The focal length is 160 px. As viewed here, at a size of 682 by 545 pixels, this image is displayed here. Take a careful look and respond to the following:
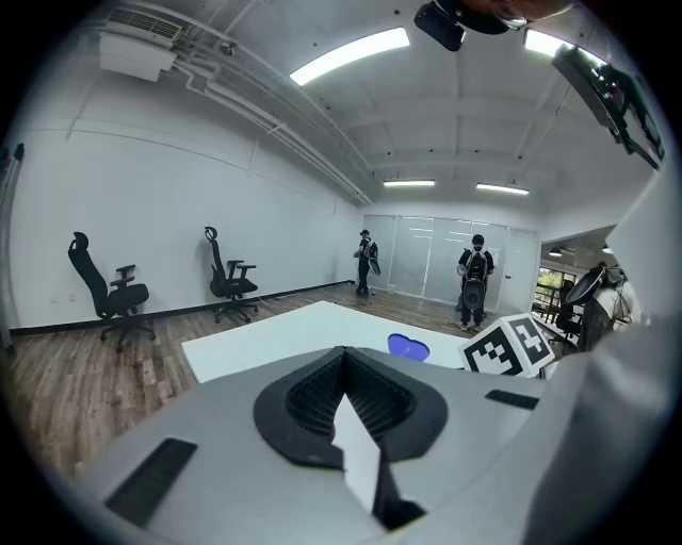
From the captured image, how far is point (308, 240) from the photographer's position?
11.101 ft

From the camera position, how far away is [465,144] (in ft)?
7.630

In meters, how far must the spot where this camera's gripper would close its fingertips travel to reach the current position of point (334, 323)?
0.463

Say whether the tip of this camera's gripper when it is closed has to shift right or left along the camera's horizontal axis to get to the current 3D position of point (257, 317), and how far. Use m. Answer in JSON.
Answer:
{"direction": "left", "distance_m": 1.132}

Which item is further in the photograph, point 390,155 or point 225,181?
point 390,155

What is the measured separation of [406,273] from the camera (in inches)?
174.40

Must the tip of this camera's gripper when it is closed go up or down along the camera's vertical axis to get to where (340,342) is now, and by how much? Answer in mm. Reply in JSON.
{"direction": "down", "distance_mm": 145}

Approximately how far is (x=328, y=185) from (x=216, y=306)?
343.5cm

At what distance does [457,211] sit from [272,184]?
4472mm

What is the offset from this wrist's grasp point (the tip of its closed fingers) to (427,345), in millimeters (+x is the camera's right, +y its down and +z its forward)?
(264, 177, 333)

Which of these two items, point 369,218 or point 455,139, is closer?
point 455,139

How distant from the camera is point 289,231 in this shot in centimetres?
292.6

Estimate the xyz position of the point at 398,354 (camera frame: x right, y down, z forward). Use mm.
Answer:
(136, 197, 346)

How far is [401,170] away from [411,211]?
1.183 metres

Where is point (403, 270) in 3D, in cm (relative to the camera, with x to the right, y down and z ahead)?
(181.2, -3.5, 448.2)

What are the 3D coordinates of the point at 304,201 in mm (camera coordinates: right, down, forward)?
(-742, -1442, 3095)

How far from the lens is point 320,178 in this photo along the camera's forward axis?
11.029 feet

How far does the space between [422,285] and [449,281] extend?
731 millimetres

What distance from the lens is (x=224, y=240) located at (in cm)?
195.9

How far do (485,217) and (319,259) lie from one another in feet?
14.632

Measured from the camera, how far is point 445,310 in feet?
10.671

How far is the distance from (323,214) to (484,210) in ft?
13.804

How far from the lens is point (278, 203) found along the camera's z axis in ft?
8.556

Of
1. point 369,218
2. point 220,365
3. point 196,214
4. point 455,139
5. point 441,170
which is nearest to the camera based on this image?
point 220,365

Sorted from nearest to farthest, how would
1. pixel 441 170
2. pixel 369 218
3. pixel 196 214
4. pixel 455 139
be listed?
pixel 196 214
pixel 455 139
pixel 441 170
pixel 369 218

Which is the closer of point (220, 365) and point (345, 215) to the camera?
point (220, 365)

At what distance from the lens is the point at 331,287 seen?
13.802ft
